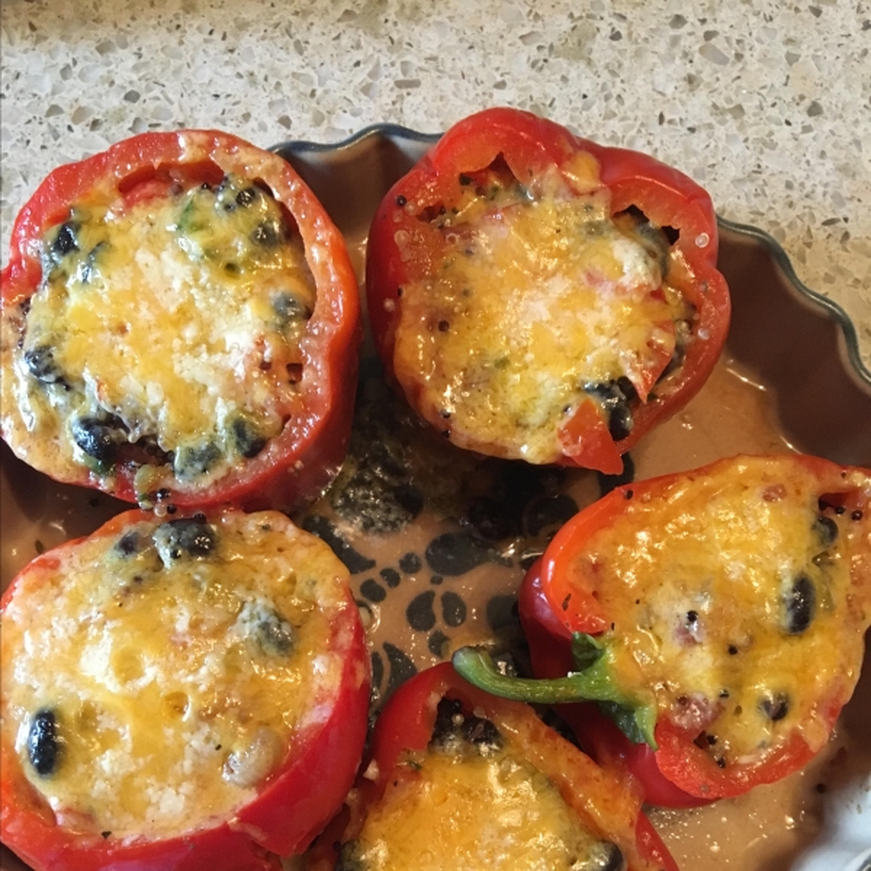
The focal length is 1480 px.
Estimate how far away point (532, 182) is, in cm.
34.7
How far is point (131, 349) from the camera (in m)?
0.335
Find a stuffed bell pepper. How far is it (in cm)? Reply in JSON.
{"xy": [481, 794], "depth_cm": 32.7}
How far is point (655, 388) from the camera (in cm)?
34.6
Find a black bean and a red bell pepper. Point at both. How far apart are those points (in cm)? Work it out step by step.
Black bean: pixel (44, 742), depth ≈ 31.3 cm
Red bell pepper: pixel (520, 739), depth ≈ 33.3 cm
Difference in the image plane ≈ 10.2 cm
Depth difference = 33.3 − 31.3 = 2.0 cm
Total distance = √(difference in the image plane² + depth difference²) = √(10.2² + 2.0²) = 10.4 cm
